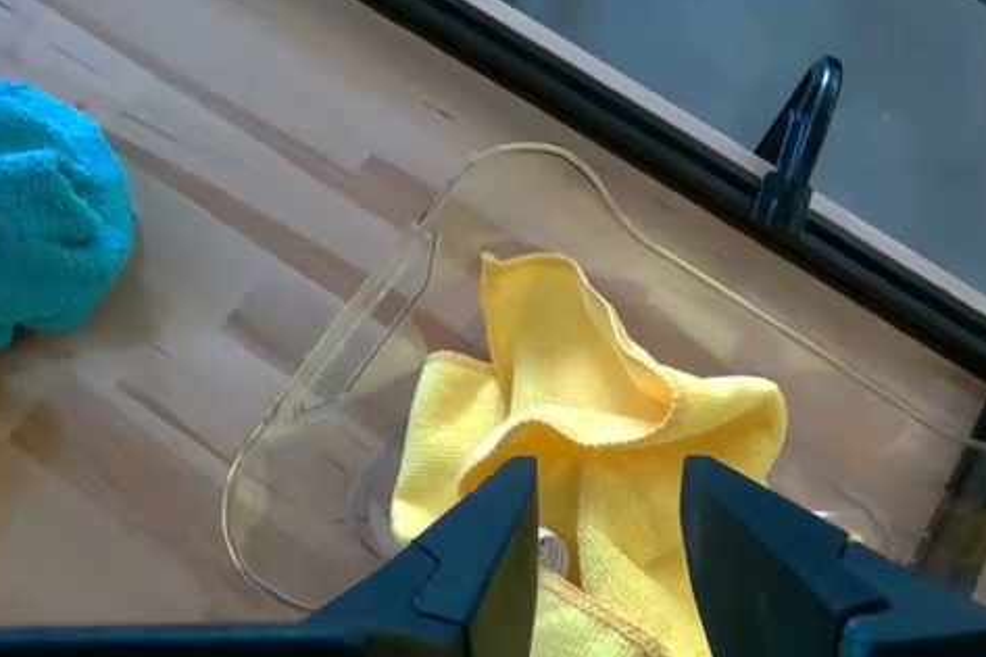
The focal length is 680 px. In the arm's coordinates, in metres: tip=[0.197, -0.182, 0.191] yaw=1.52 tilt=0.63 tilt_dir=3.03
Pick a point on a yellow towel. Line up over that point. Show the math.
Yellow towel: pixel (576, 441)
Spot straight below the gripper: (572, 518)
Gap right in the image ≈ 0.001 m
Gap up in the image ≈ 0.023 m
Image right, in the arm's axes = (cos(yaw), sin(yaw)) = (cos(1.52), sin(1.52)) = (0.051, 0.999)
Image up, in the arm's axes = (-sin(yaw), cos(yaw)) = (-0.999, 0.051)
Move = gap right × image right + gap up × image up = 0.001 × (0.051, 0.999) + 0.023 × (-0.999, 0.051) = (-0.023, 0.002) m
Target = tip + move = (0.197, -0.182) + (-0.023, 0.002) = (0.174, -0.180) m
Length of the move = √((-0.023)² + 0.002²) = 0.023 m
Lined up already (within 0.02 m)? 0.023 ≥ 0.02, so no
